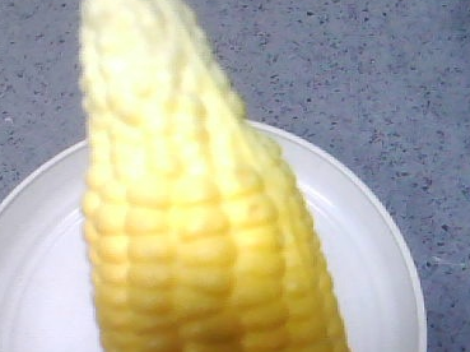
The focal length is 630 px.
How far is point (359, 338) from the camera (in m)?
0.26
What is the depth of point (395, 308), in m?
0.26
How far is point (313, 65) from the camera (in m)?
0.33
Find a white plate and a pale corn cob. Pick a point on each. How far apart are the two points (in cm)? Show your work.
White plate: pixel (18, 313), depth ≈ 26.8 cm
Pale corn cob: pixel (196, 274), depth ≈ 9.1 cm
Gap across the image ≈ 9.1 cm
Depth gap = 26.8 - 9.1 = 17.7 cm
Distance = √(gap across the image² + depth gap²) = √(9.1² + 17.7²) = 19.9 cm
